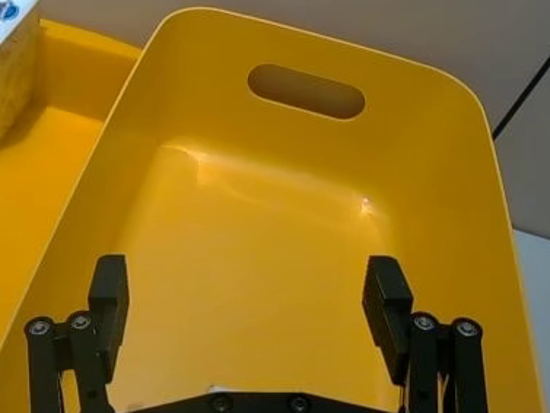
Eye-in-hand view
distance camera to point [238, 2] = 355 mm
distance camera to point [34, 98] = 406 mm
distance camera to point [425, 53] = 366 mm
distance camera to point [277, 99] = 405 mm
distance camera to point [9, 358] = 200 mm
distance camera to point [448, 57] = 366 mm
